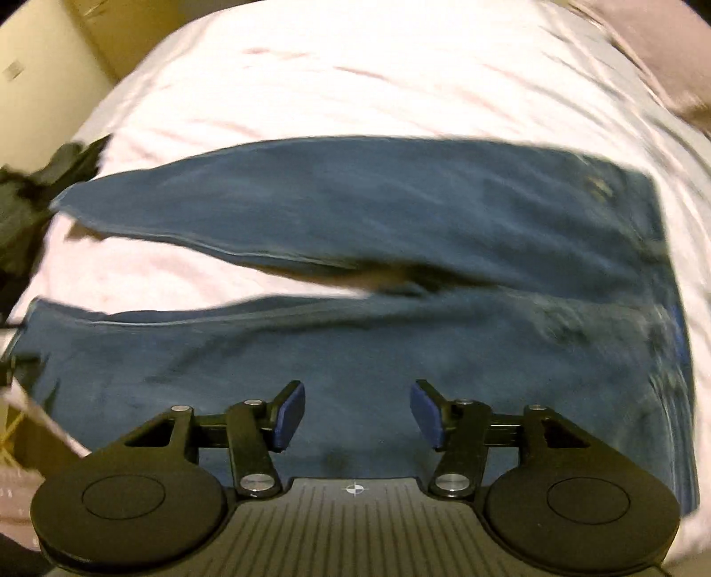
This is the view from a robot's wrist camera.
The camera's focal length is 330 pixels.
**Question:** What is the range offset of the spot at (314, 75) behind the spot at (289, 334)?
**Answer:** 21 cm

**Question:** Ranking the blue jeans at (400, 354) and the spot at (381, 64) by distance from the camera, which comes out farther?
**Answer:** The spot at (381, 64)

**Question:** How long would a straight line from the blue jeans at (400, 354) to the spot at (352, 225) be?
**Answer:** 12 cm

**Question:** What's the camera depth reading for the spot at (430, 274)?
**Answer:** 24 cm

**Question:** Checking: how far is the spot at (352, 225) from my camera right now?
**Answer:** 28 cm

